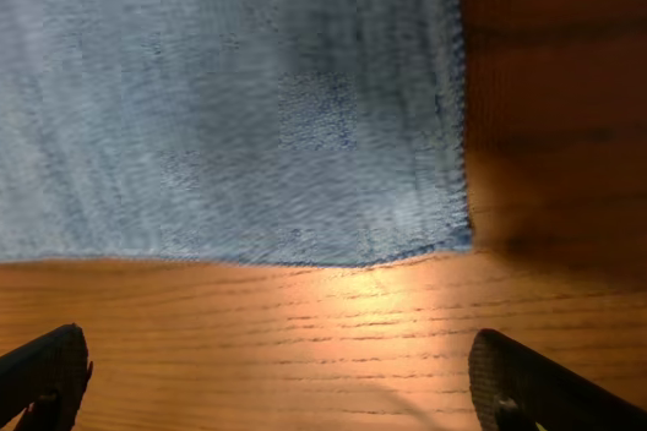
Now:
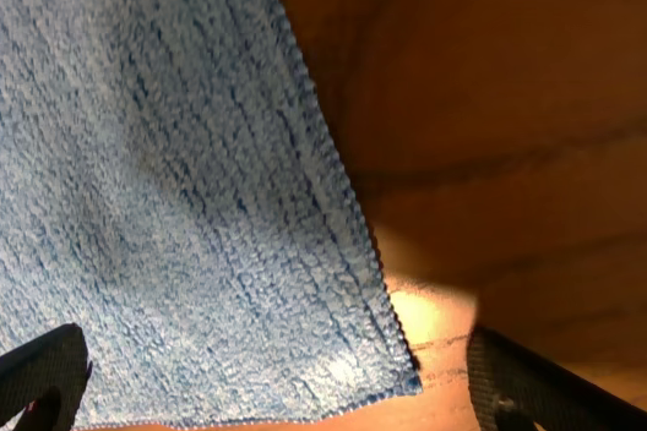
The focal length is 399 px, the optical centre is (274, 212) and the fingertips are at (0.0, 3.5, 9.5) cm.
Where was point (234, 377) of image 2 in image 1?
[300, 214]
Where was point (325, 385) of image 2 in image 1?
[384, 229]
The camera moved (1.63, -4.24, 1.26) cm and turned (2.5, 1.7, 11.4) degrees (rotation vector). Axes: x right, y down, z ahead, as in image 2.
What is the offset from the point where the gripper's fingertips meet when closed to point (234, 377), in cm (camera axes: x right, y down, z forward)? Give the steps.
Same point in image 1: (300, 214)
Lens distortion: small
With the camera's turn undone = (300, 214) rotated by (-2.5, -1.7, -11.4) degrees = (290, 227)
Parallax in y = 227 - 377 = -150 px
Pixels from centre = 227 - 212 = 15 px
Depth = (focal length * move down - pixels from centre * move ahead) / parallax = (399 * (-4.24) - 15 * 1.26) / (-150) = (-1691.76 - 18.9) / (-150) = -1710.66 / (-150) = 11.4 cm
Right of the camera = (x - centre x) * depth / focal length = (234 - 274) * 11.4 / 399 = -1.1 cm
Down from the camera = (y - centre y) * depth / focal length = (377 - 212) * 11.4 / 399 = 4.7 cm
Offset = (right, down, depth) - fingertips = (-1.1, 4.7, 11.4) - (0.0, 3.5, 9.5) = (-1.1, 1.2, 1.9) cm
Would the fingertips close on that exact spot? no
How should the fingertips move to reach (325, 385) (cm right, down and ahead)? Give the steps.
Same point in image 1: (384, 229)
Lens distortion: small
With the camera's turn undone = (384, 229) rotated by (-2.5, -1.7, -11.4) degrees = (374, 225)
Parallax in y = 225 - 385 = -160 px
Pixels from centre = 225 - 212 = 13 px
Depth = (focal length * move down - pixels from centre * move ahead) / parallax = (399 * (-4.24) - 13 * 1.26) / (-160) = (-1691.76 - 16.38) / (-160) = -1708.14 / (-160) = 10.7 cm
Right of the camera = (x - centre x) * depth / focal length = (325 - 274) * 10.7 / 399 = 1.4 cm
Down from the camera = (y - centre y) * depth / focal length = (385 - 212) * 10.7 / 399 = 4.6 cm
Offset = (right, down, depth) - fingertips = (1.4, 4.6, 10.7) - (0.0, 3.5, 9.5) = (1.4, 1.1, 1.2) cm
Would the fingertips close on that exact spot? maybe
